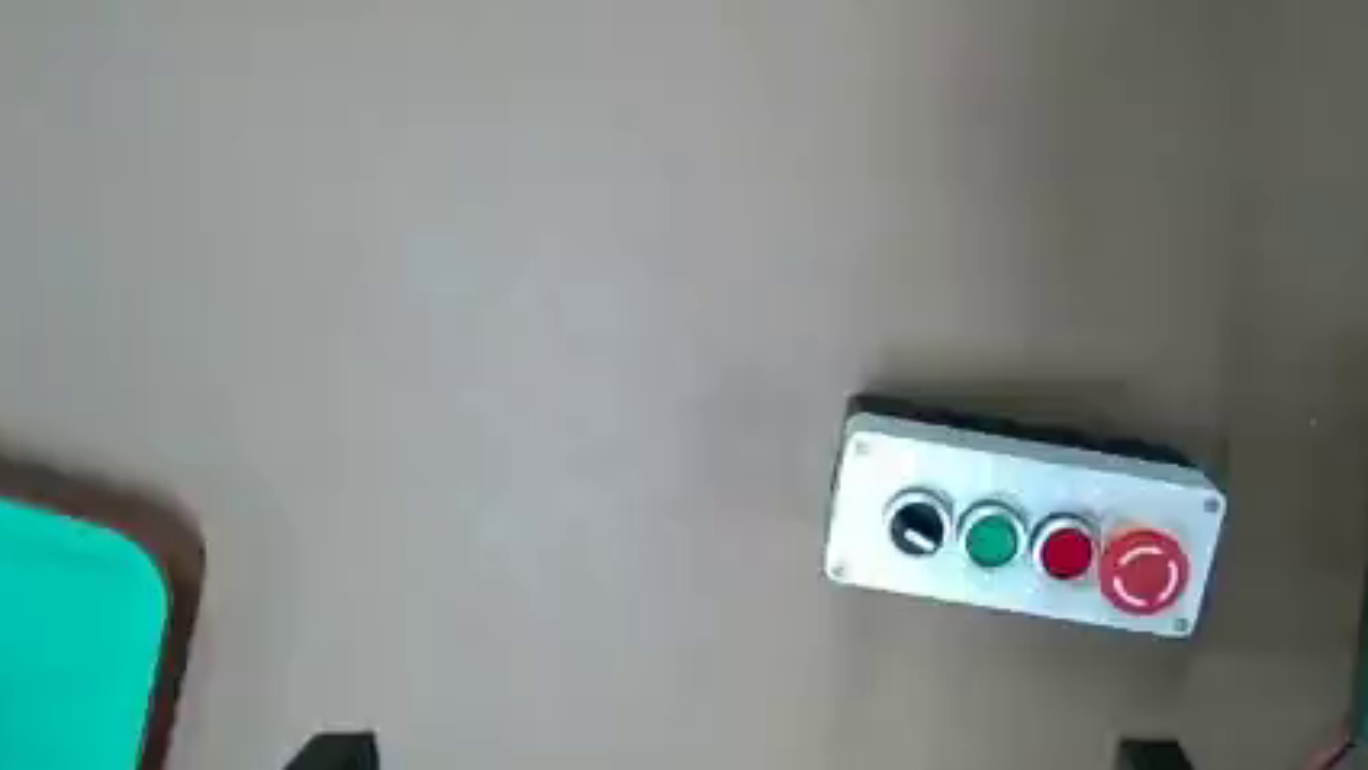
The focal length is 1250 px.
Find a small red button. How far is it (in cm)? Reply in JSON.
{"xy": [1144, 575], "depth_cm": 54.5}
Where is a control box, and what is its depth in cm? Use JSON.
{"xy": [957, 510], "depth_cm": 55.4}
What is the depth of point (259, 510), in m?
0.62
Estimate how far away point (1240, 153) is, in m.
0.58
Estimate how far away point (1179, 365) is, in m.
0.61
